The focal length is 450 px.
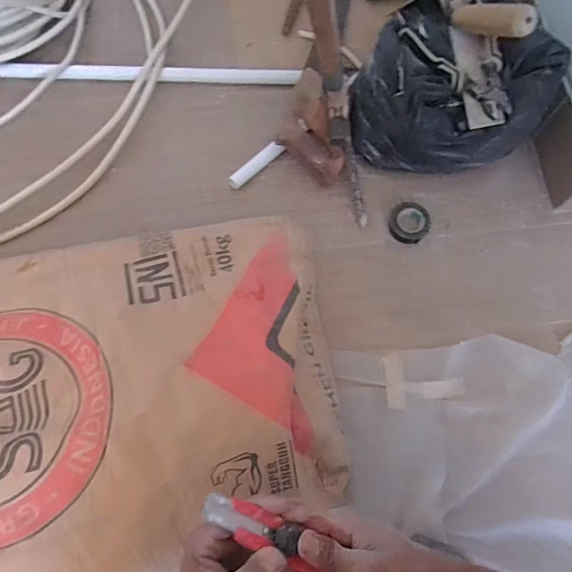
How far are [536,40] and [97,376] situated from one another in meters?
0.644

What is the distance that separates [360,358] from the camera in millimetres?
585

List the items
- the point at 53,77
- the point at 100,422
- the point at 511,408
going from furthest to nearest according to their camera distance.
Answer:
the point at 53,77
the point at 511,408
the point at 100,422

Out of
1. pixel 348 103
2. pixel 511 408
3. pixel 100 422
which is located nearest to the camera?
pixel 100 422

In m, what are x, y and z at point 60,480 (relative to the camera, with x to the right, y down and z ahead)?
(-0.201, 0.173, 0.387)

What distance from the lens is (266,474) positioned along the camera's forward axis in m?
0.434

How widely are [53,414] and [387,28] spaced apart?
0.633 m

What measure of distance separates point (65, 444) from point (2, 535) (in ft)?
0.302

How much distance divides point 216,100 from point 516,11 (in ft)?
1.365

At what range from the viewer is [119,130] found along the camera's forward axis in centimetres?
69.5

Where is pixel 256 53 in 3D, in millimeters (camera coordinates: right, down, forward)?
(-47, -376, 758)

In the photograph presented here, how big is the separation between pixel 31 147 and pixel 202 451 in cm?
54.5

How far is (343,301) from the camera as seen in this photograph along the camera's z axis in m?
0.613

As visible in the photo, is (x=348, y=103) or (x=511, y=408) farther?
(x=348, y=103)

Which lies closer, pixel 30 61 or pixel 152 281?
pixel 152 281

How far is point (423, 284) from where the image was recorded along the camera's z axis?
0.632 meters

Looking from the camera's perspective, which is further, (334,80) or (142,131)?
(142,131)

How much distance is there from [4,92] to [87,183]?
214mm

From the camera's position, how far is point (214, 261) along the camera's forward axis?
513 millimetres

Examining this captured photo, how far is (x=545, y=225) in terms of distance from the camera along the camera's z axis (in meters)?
0.653

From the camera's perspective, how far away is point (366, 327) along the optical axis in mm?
599

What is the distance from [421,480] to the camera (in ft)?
1.726

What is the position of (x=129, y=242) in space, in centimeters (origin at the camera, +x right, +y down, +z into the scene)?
(-18.1, -4.8, 52.2)
